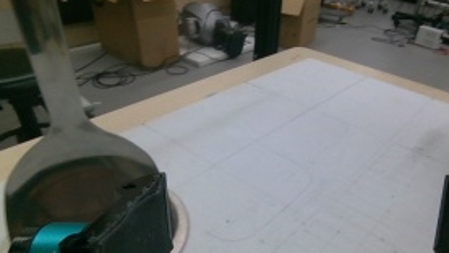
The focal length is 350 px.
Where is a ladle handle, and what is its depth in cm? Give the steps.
Position in the image: (55, 73)
Endpoints: (29, 58), (65, 47)
Span in the image = √((65 - 29)² + (58 - 47)²) = 38 px
True span ≈ 2.1 cm
Distance = focal length × true span / span in the image = 350 × 2.1 / 38 = 19.3 cm
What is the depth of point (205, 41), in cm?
263.5
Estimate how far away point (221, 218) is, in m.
0.330
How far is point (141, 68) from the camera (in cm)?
230.7
